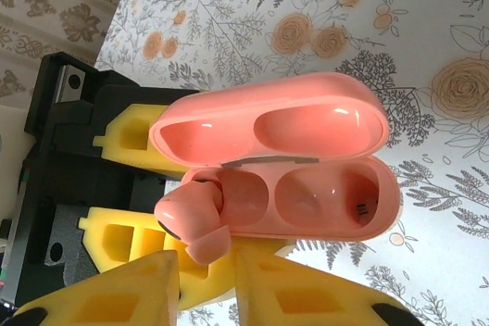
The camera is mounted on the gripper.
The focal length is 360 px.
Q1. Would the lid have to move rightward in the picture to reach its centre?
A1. no

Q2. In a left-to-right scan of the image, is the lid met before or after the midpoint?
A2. after

